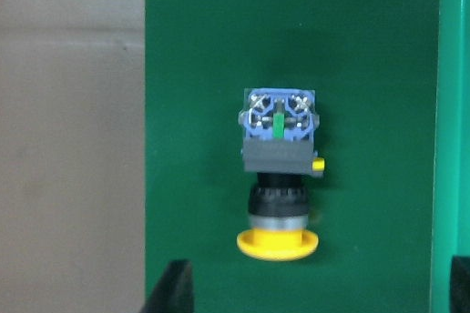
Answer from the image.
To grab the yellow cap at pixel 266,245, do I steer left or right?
Left
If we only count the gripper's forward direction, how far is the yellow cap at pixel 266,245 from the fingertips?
Approx. 3.1 cm
